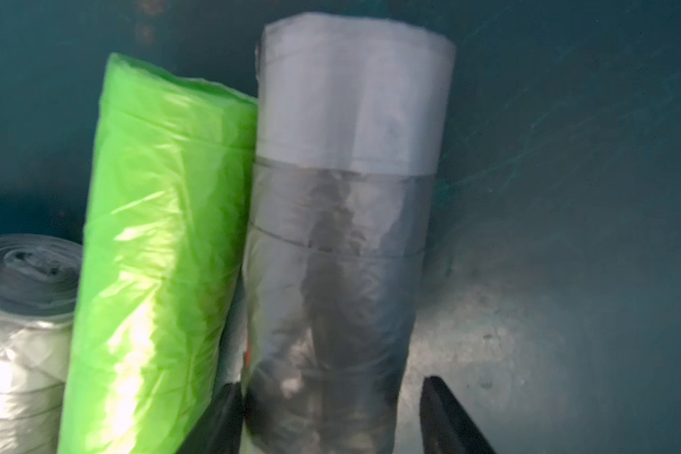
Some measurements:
the grey roll near (x=7, y=277) range from camera (cm) = 10.8
the green roll near (x=169, y=191) left/right from fingers (cm) = left 3.9
offset from gripper axis to the grey roll near (x=7, y=277) (cm) = left 10.1; up 2.2
approach-axis distance from fingertips to the green roll near (x=169, y=191) (cm) = 1.3
